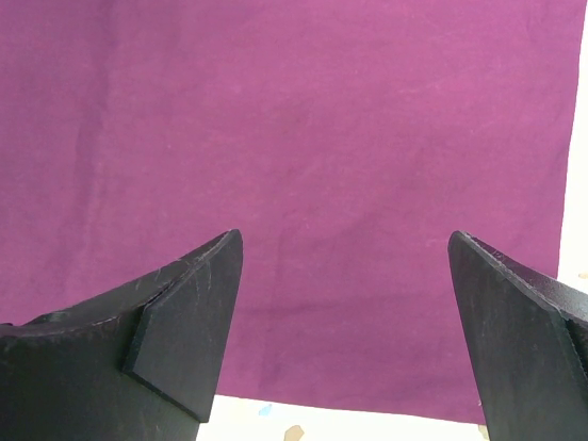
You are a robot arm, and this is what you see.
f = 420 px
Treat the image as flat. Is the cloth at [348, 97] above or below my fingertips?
above
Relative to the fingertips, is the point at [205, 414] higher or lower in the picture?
lower
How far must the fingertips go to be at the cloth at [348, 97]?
14.5 cm
